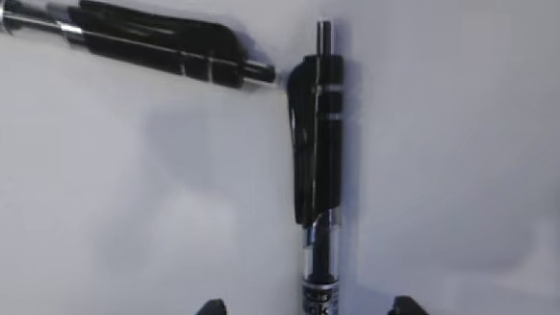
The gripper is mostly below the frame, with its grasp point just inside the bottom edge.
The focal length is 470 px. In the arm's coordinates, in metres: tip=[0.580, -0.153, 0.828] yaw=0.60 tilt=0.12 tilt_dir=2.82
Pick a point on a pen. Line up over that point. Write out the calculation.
Pen: at (315, 82)
Spot straight below the gripper: (309, 269)
Offset right in the picture ≈ 0.000 m
Offset up in the picture ≈ 0.055 m
Picture right, in the arm's axes = (cos(yaw), sin(yaw)) = (cos(0.60), sin(0.60)) = (0.825, 0.565)
Picture up, in the arm's axes = (-sin(yaw), cos(yaw)) = (-0.565, 0.825)
Move = offset right × picture right + offset up × picture up = 0.000 × (0.825, 0.565) + 0.055 × (-0.565, 0.825) = (-0.031, 0.045) m
Goal = tip + move = (0.580, -0.153) + (-0.031, 0.045) = (0.549, -0.108) m
Length of the move = √((-0.031)² + 0.045²) = 0.055 m
Already lined up (within 0.02 m)? 0.055 ≥ 0.02, so no
